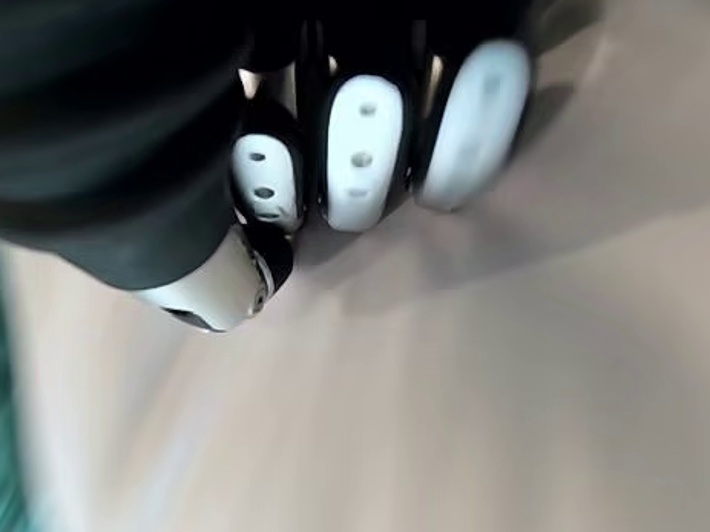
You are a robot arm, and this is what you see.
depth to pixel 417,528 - 5.0 inches.
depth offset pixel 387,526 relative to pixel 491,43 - 2.0 inches.
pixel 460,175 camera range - 4.0 inches.
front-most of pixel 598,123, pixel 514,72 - Pixel 514,72.
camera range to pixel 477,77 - 3.4 inches.
